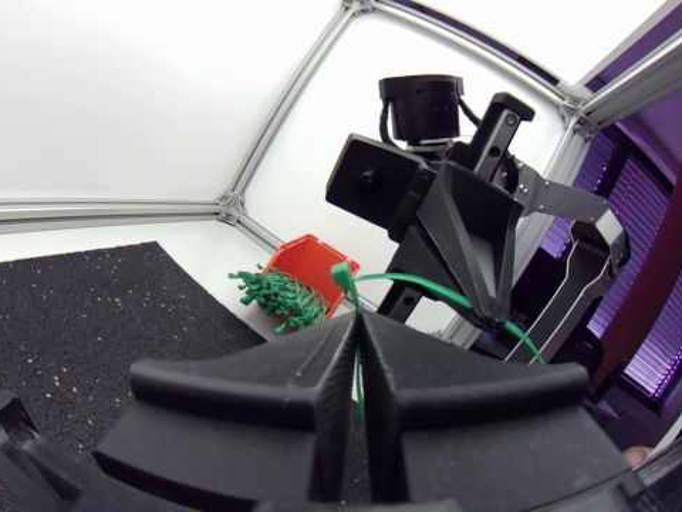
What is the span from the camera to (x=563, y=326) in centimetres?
33.2

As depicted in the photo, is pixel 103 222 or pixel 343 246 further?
pixel 343 246

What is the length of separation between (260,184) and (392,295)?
771mm

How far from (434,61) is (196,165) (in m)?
0.67

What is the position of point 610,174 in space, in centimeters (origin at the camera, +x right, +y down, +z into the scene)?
(217.0, -61.7, 186.7)

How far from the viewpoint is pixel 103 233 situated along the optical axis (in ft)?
1.52

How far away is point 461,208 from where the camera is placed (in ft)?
0.49

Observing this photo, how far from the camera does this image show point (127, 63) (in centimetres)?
36.8

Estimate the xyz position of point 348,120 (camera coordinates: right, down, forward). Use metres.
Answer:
(0.018, -0.360, 0.803)

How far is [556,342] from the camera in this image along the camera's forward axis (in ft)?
1.11

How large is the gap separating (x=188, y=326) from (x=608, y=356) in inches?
91.64

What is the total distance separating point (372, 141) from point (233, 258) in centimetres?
59.1

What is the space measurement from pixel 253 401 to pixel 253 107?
853 millimetres

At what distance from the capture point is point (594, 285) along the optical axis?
0.31 m

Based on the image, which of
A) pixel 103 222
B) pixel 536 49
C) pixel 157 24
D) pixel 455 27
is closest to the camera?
pixel 157 24

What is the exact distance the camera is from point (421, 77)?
0.21 m

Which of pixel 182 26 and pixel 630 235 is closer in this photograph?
pixel 182 26

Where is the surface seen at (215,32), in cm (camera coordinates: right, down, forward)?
(-25.3, -42.8, 48.1)

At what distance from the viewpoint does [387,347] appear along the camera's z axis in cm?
6.7

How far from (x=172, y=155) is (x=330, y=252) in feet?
1.38

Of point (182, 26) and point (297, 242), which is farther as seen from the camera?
point (297, 242)

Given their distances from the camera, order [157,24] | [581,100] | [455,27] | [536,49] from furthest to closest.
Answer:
[455,27] → [581,100] → [536,49] → [157,24]

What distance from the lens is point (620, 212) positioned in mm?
1900
